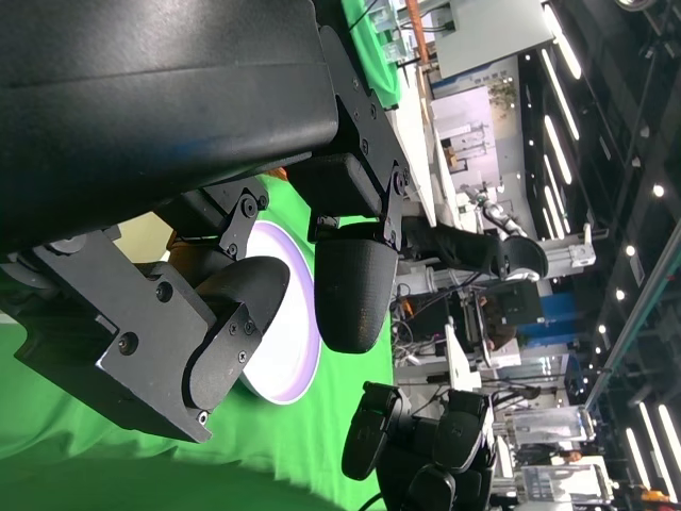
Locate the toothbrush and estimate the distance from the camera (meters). There isn't a toothbrush in this view.
How far into the scene is the spot at pixel [559, 344], counting from the camera? Reply in plain English. From the lens, the spot at pixel [559, 344] is about 5.97 meters away.
